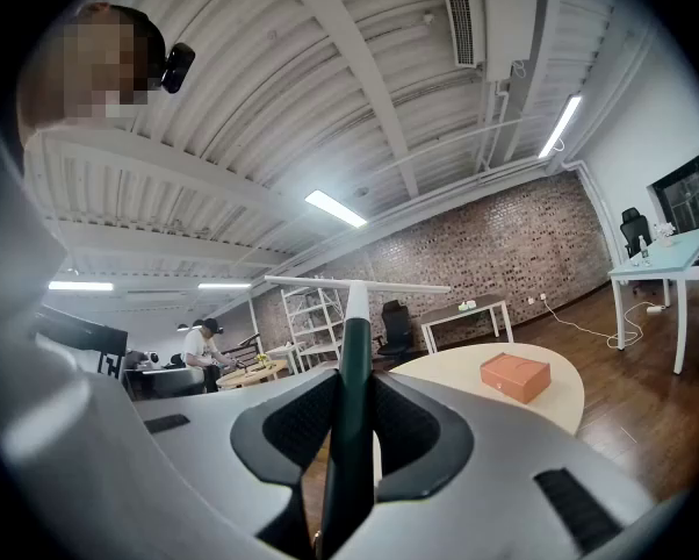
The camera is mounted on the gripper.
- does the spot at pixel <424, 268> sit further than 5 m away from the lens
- no
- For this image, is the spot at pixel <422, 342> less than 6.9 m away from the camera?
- yes
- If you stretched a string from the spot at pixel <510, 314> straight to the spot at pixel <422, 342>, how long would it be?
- 1.62 m
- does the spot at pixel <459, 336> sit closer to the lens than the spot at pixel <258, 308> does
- yes
